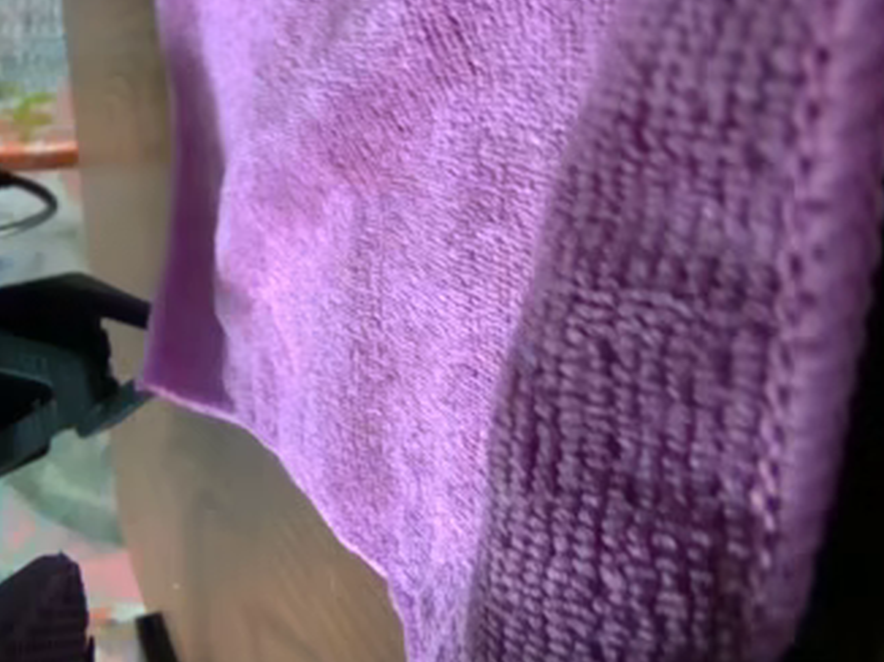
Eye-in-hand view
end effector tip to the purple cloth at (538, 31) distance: 7.3 cm
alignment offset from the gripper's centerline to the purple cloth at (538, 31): right: 2.3 cm, up: 5.6 cm
